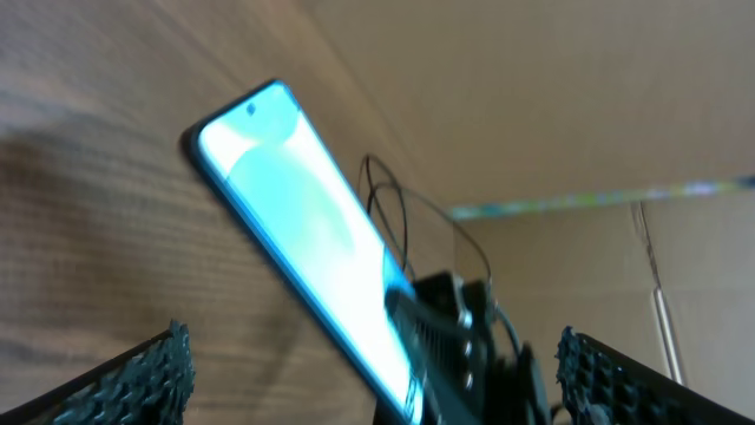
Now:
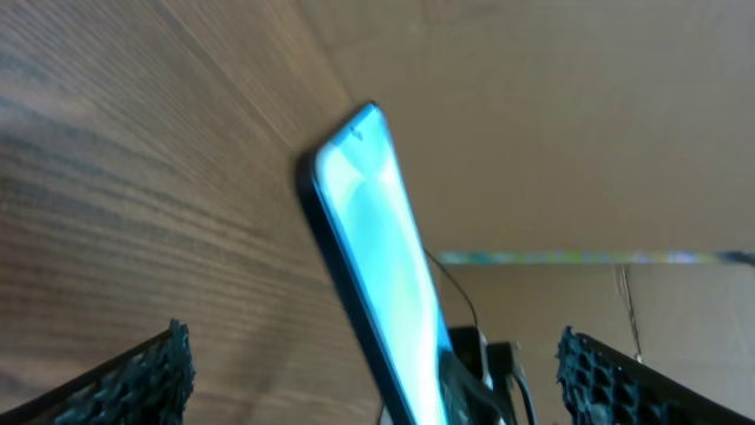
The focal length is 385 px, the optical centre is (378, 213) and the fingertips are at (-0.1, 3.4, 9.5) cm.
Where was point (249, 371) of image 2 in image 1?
[269, 331]
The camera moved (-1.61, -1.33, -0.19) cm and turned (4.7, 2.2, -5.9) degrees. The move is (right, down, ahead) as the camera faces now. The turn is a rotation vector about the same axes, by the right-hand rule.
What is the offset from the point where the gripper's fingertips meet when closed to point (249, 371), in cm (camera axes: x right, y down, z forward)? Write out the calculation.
In image 1: (269, 331)
Lens distortion: small
Corrected for the turn = (269, 331) rotated by (-4.7, -2.2, 5.9) degrees = (236, 355)
Parallax in y = 355 - 371 = -16 px
Pixels from centre = 355 - 213 = 142 px
Depth = (focal length · move down - pixels from centre · move ahead) / parallax = (385 · (-1.33) - 142 · (-0.19)) / (-16) = (-512.05 - (-26.98)) / (-16) = -485.07 / (-16) = 30.3 cm
Right of the camera = (x - centre x) · depth / focal length = (249 - 378) · 30.3 / 385 = -10.2 cm
Down from the camera = (y - centre y) · depth / focal length = (371 - 213) · 30.3 / 385 = 12.4 cm
Offset = (right, down, depth) - fingertips = (-10.2, 12.4, 30.3) - (-0.1, 3.4, 9.5) = (-10.1, 9.0, 20.8) cm
Is that point where the fingertips would close? no
